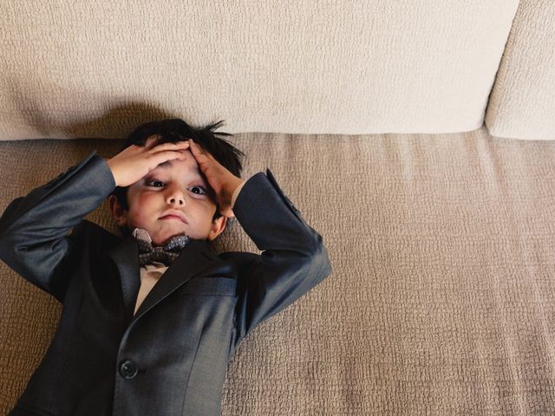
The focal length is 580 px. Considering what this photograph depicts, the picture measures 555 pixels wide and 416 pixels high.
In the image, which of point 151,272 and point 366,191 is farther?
point 366,191

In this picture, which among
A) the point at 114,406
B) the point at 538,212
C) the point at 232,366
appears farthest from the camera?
the point at 538,212

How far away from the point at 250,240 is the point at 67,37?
56 cm

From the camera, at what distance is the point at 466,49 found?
1266 millimetres

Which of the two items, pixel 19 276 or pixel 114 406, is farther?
pixel 19 276

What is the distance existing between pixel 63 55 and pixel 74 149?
25cm

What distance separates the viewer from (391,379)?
1106mm

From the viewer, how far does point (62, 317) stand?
3.39 feet

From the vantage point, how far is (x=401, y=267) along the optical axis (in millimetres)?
1229

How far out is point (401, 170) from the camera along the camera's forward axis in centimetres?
137

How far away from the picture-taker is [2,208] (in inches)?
50.1

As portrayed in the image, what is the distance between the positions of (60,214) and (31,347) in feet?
0.97

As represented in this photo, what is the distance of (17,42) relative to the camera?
46.6 inches

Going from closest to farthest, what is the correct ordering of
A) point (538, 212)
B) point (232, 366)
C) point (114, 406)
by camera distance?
point (114, 406) → point (232, 366) → point (538, 212)

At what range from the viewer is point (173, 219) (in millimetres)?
1088

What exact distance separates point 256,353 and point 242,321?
0.27 feet

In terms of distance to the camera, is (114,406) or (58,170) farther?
(58,170)

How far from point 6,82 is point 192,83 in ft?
1.29

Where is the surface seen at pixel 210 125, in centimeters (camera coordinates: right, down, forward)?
(-15, -19, 132)

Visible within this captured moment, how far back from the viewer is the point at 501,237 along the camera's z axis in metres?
1.28

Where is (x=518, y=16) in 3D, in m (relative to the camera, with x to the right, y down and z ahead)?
(0.52, -0.42, 1.27)

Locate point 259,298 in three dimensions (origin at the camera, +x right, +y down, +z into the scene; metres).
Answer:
(-0.03, 0.16, 1.04)

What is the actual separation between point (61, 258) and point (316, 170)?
1.95 ft
